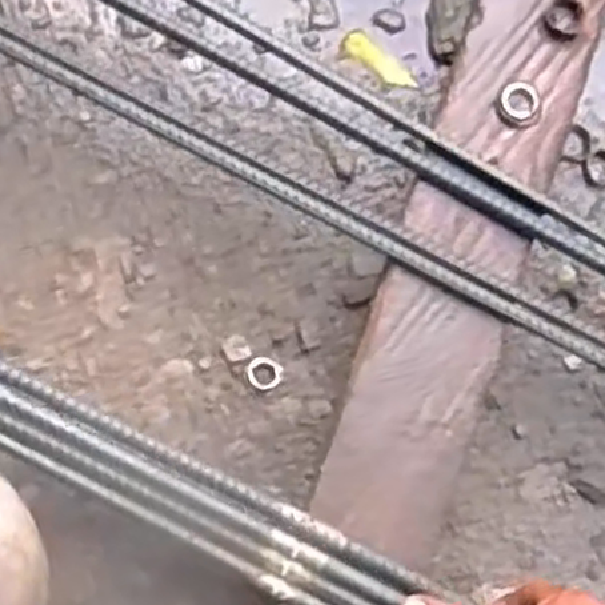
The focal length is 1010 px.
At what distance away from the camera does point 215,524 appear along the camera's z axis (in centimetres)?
53.0

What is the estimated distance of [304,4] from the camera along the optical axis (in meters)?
0.68

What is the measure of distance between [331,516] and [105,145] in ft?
0.93

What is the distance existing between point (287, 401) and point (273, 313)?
0.06 m

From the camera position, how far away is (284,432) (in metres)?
0.61

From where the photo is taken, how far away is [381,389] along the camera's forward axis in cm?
55.9

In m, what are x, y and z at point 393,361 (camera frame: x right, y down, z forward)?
(0.051, 0.033, 0.564)

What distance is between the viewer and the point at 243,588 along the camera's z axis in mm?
574

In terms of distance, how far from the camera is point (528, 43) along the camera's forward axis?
0.61m

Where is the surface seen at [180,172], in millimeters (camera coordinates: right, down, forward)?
(-79, -84, 653)

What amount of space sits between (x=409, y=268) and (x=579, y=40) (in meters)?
0.18

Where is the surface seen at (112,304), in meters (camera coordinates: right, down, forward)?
(-0.118, 0.001, 0.627)

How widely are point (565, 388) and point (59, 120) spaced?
0.37 metres

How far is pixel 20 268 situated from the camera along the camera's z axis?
24.84 inches

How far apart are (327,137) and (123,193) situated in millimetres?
137

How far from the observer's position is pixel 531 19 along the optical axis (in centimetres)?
60.8

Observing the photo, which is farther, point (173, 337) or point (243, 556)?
point (173, 337)

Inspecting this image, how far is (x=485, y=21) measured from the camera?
1.983 feet

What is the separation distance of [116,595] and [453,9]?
428 mm

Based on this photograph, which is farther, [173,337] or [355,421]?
[173,337]
